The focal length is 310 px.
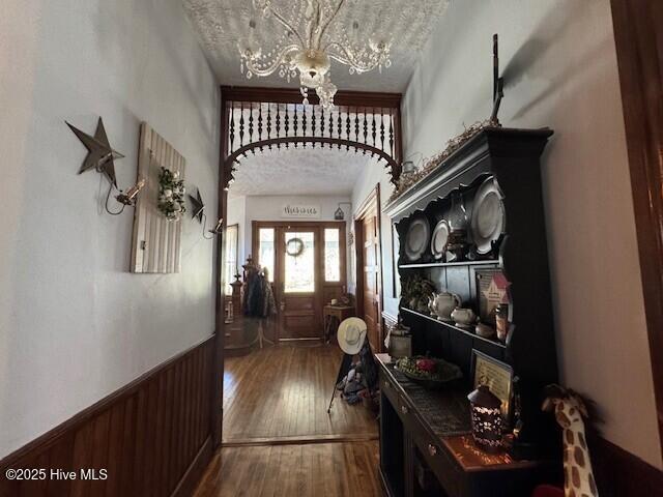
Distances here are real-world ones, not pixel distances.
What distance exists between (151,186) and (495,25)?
5.60 ft

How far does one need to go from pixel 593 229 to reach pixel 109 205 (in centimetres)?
160

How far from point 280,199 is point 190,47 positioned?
4155mm

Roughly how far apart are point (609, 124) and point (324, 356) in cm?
470

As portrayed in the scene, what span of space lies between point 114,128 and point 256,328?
15.5 feet

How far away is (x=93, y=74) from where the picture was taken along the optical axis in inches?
42.0

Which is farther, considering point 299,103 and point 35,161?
point 299,103

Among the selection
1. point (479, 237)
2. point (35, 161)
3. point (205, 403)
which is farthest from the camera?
point (205, 403)

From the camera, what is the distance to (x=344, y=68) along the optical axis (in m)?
2.40

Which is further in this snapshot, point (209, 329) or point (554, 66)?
point (209, 329)

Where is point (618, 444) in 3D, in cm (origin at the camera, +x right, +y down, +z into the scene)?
(74, 51, 80)

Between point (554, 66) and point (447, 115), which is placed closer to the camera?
point (554, 66)

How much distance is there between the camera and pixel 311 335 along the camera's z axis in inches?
234

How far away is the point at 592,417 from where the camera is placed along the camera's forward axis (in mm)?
880

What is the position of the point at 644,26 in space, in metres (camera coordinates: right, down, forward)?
(0.72, -0.51, 0.72)

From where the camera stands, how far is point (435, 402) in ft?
4.42

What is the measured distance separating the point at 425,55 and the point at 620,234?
192 centimetres

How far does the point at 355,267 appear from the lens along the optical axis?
5.28 metres

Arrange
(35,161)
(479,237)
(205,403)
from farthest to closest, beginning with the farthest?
(205,403), (479,237), (35,161)

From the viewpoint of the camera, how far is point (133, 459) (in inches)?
51.8

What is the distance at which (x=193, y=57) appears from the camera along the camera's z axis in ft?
6.66

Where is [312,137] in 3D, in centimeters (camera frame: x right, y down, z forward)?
(-17, -97, 271)

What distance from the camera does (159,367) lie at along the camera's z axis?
1.55m
